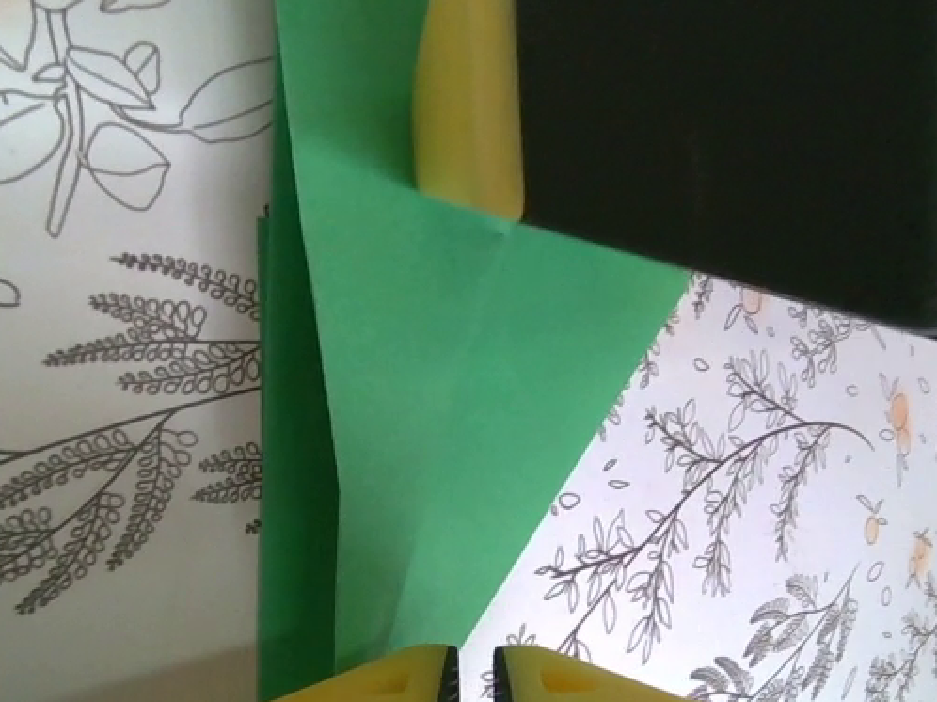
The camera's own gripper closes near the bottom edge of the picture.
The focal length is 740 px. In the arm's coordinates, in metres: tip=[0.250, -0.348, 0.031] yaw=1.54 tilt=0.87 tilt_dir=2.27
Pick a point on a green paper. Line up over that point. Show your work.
Green paper: at (439, 390)
Where the gripper would land: (403, 653)
Gap right in the image ≈ 0.003 m
Gap up in the image ≈ 0.037 m
Image right, in the arm's axes = (cos(yaw), sin(yaw)) = (cos(1.54), sin(1.54)) = (0.031, 1.000)
Image up, in the arm's axes = (-sin(yaw), cos(yaw)) = (-1.000, 0.031)
Move = gap right · image right + gap up · image up = 0.003 · (0.031, 1.000) + 0.037 · (-1.000, 0.031) = (-0.037, 0.004) m
New position = tip + move = (0.250, -0.348) + (-0.037, 0.004) = (0.213, -0.344) m
Distance to move = √((-0.037)² + 0.004²) = 0.037 m
Lined up before the move (within 0.02 m)? 0.037 ≥ 0.02, so no
